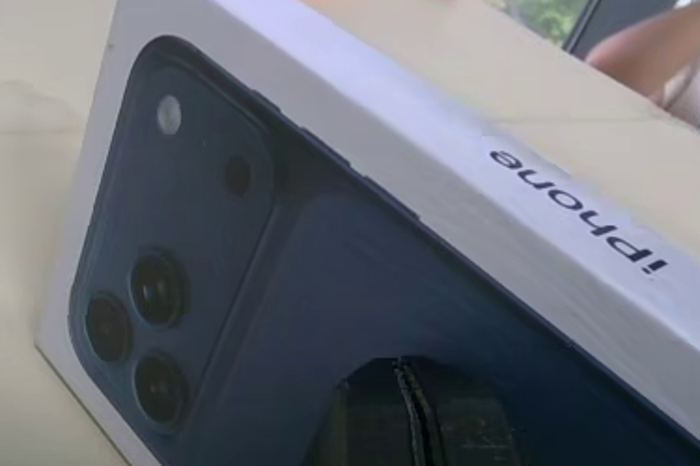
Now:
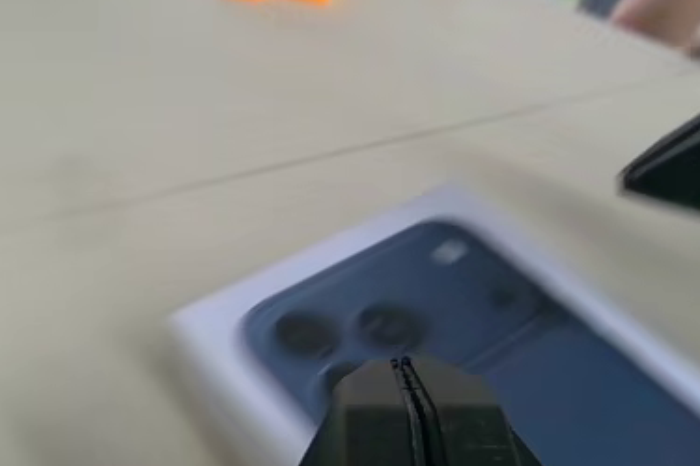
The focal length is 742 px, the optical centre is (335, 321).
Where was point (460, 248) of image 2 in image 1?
moved
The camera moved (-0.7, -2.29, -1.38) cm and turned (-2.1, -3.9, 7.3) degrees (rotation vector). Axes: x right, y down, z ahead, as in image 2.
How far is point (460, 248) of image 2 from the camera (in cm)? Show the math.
Same point in image 1: it moved, so can't triangulate
Estimated depth ≈ 20.6 cm
